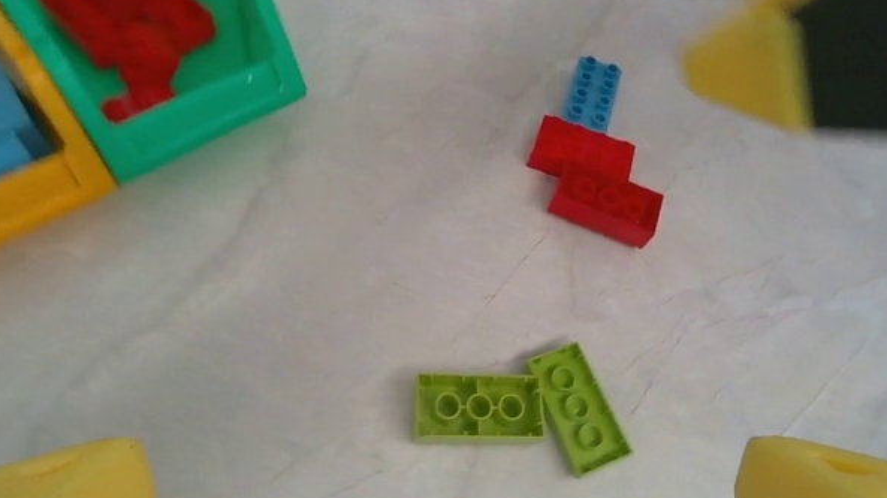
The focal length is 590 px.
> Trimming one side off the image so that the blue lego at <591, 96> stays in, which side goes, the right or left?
Left
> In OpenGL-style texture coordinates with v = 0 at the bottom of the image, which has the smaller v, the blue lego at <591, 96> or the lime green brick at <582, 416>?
The lime green brick
